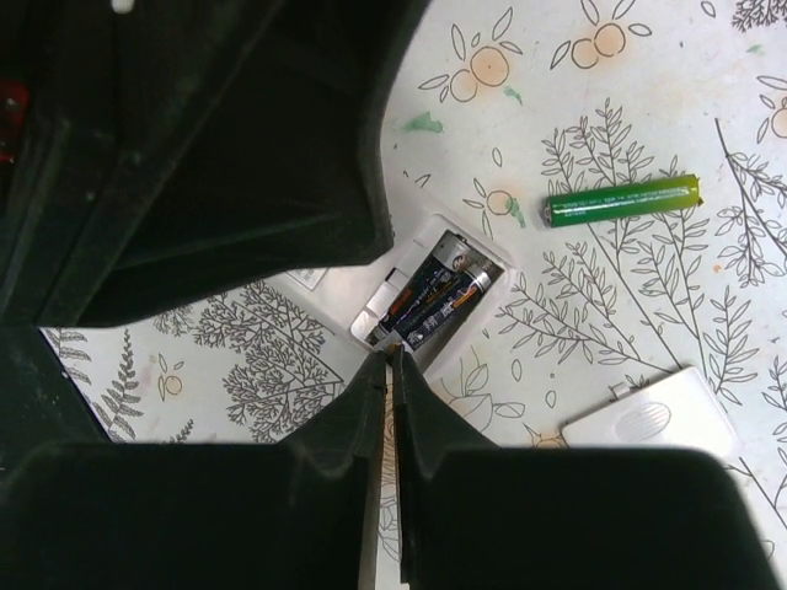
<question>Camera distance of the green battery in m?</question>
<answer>roughly 0.142 m</answer>
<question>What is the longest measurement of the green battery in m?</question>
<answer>roughly 0.044 m</answer>
